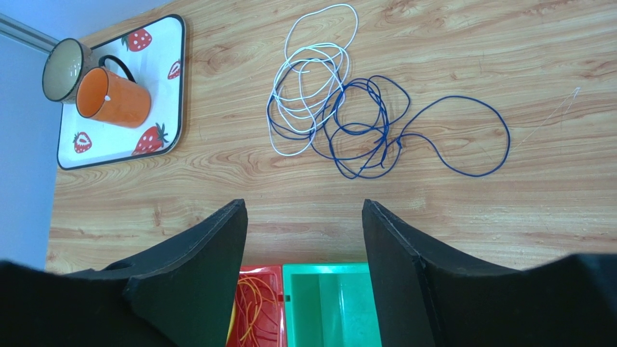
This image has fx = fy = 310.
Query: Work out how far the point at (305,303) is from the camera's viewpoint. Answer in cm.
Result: 35.1 centimetres
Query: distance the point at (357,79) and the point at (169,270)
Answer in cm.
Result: 39.2 centimetres
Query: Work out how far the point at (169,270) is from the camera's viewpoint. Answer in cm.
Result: 7.1 centimetres
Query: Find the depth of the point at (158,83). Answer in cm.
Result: 57.9 centimetres
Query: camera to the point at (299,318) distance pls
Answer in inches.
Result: 13.1 inches
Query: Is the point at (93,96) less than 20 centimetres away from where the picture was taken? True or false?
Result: false
